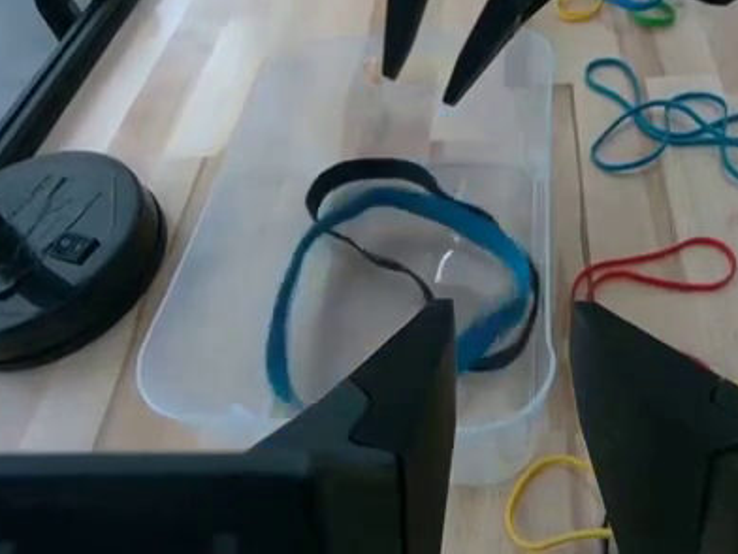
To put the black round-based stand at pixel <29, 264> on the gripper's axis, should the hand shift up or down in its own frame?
down
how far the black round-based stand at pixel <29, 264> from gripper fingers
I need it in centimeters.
29.6 centimeters
